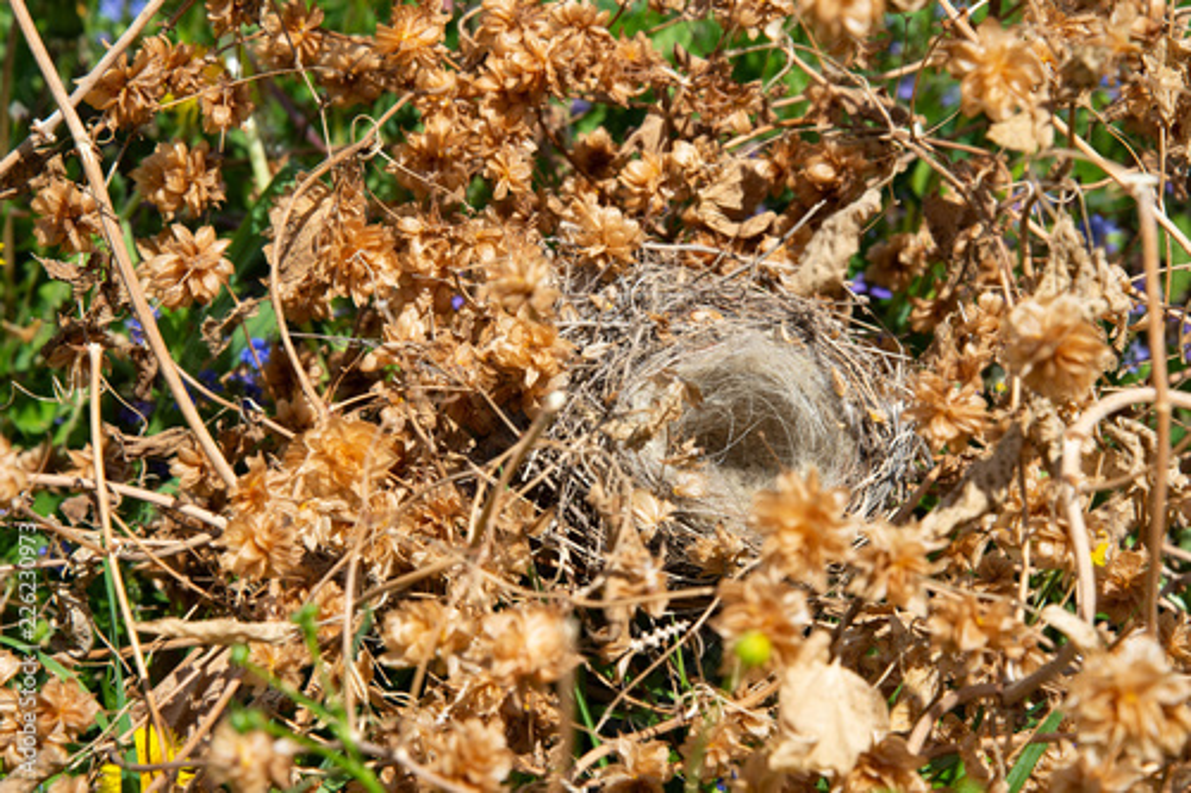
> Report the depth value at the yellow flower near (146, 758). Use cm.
Approximately 46.3 cm
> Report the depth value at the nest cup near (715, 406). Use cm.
Approximately 55.3 cm
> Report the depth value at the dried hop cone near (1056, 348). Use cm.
Approximately 36.1 cm
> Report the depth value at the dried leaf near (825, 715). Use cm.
Approximately 35.7 cm
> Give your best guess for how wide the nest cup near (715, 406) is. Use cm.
Approximately 12.2 cm
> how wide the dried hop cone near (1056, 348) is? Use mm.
Approximately 27 mm
